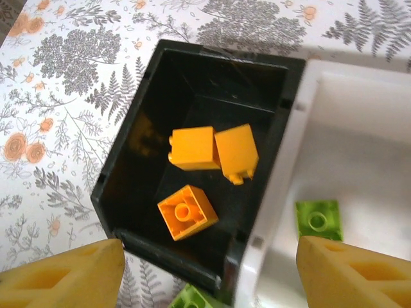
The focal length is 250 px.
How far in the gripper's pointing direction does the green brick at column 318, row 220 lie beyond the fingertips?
The gripper's remaining advance to be level with the green brick at column 318, row 220 is 3.1 in.
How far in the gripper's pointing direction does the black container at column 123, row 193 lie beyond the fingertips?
The gripper's remaining advance to be level with the black container at column 123, row 193 is 4.2 in.
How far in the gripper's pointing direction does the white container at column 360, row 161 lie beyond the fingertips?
The gripper's remaining advance to be level with the white container at column 360, row 161 is 4.6 in.
